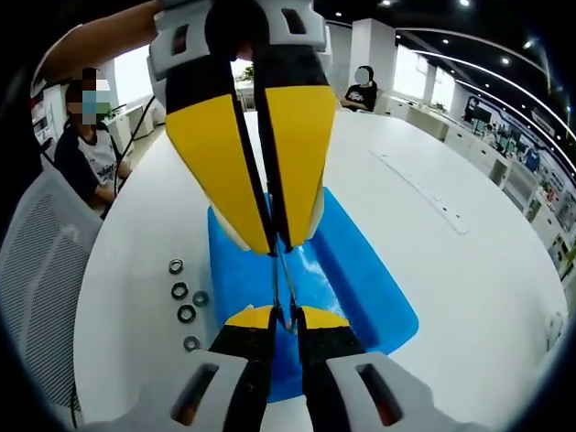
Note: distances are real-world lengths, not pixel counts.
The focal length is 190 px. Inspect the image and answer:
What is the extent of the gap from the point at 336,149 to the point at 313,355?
1.363 feet

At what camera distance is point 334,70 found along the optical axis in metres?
3.42

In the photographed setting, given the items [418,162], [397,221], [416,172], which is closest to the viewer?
[397,221]

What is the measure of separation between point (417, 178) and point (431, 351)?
0.34 m

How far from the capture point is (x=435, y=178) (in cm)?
35.1

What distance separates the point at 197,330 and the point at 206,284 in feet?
0.16

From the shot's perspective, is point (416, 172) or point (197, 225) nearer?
point (197, 225)

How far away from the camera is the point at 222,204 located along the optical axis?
50mm

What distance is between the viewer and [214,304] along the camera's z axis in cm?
15.3

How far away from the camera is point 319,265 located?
0.19 meters

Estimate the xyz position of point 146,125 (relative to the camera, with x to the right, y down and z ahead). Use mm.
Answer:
(-2957, -1915, 2951)

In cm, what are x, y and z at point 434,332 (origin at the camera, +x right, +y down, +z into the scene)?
(14.6, 11.5, 12.5)

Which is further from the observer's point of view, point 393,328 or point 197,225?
point 197,225

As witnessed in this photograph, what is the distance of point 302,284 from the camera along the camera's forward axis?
0.565 ft

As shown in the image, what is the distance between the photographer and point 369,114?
792mm

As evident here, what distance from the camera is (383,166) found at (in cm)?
36.6

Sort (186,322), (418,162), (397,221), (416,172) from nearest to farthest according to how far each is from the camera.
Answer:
(186,322) → (397,221) → (416,172) → (418,162)

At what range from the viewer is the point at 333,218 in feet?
0.61

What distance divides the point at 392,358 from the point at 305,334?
11.6 centimetres

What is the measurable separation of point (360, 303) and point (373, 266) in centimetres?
4.1

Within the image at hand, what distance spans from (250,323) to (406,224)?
0.25 metres

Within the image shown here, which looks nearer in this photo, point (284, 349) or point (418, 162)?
point (284, 349)

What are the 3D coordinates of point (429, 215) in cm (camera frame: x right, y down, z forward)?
(22.8, -0.2, 25.4)
